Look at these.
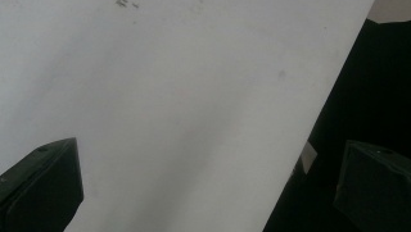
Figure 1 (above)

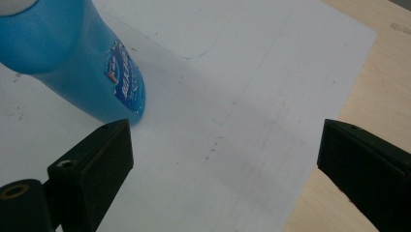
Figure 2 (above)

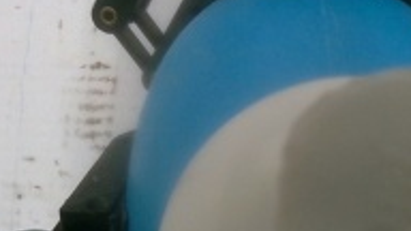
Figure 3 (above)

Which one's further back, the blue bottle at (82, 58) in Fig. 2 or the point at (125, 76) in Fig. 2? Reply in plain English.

the point at (125, 76) in Fig. 2

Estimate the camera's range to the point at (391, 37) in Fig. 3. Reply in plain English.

Somewhere near 75 mm.

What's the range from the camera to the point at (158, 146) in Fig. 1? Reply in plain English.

Somewhere near 186 mm.

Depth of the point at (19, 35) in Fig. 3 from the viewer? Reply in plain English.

Its depth is about 396 mm.

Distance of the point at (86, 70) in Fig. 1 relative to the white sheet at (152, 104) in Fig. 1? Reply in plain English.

I get 49 mm.

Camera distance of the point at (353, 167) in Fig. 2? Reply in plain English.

It's about 77 mm away.

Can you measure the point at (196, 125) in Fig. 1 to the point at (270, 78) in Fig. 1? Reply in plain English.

Estimated: 65 mm.

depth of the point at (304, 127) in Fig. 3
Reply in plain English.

That's 58 mm.

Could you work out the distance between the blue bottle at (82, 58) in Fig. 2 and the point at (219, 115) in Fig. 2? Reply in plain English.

I'd say 169 mm.

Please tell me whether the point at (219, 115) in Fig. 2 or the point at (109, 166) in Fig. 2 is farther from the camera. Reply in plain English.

The point at (219, 115) in Fig. 2.

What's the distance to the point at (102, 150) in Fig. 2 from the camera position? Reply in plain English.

It's 71 mm away.

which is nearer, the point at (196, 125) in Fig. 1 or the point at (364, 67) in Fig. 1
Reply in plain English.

The point at (196, 125) in Fig. 1, by the look of it.

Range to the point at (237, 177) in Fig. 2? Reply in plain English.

Somewhere near 250 mm.

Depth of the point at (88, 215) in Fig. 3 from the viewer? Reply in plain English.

79 mm from the camera.

